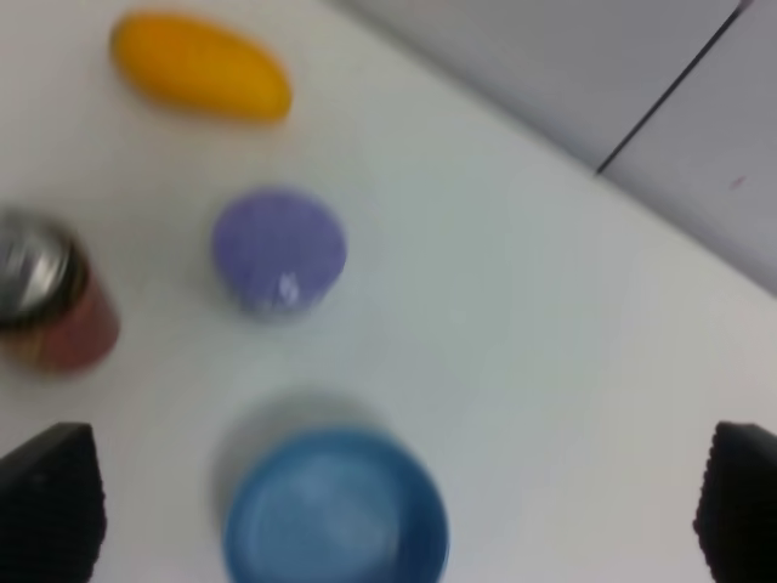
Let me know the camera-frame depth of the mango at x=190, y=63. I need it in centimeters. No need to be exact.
Roughly 44 centimeters
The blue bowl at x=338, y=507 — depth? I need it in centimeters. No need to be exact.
Roughly 41 centimeters
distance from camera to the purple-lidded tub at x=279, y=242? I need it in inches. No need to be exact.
Roughly 16 inches
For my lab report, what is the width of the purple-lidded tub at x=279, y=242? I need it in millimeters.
Roughly 73 millimeters
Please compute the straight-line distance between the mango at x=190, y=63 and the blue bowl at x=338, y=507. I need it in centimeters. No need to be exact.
Roughly 27 centimeters
